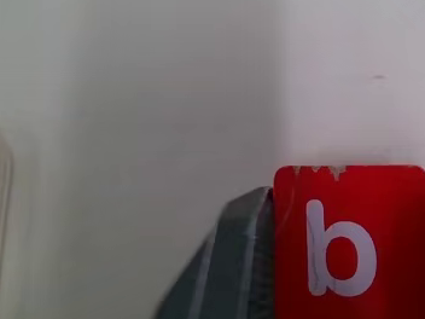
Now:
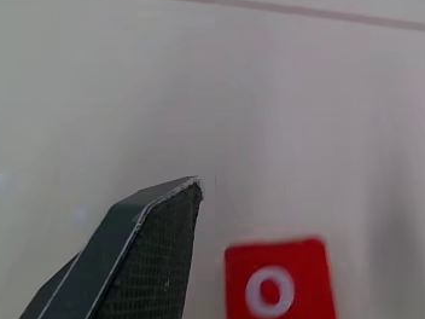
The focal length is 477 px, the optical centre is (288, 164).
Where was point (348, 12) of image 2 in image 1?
out of view
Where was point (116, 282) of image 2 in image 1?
on the gripper
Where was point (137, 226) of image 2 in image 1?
on the gripper
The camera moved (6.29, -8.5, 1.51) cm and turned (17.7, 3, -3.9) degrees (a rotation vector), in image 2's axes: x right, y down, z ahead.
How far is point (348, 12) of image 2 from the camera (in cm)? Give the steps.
In image 1: out of view, so can't triangulate
Estimated depth ≈ 19.6 cm
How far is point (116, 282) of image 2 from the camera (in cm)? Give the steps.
In image 1: it moves with the camera, so can't triangulate
Estimated depth ≈ 6.3 cm
